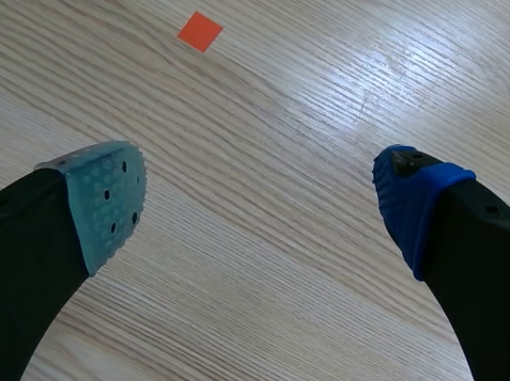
The real width of the small orange-red square is roughly 2 centimetres.
The depth of the small orange-red square is 25 centimetres.
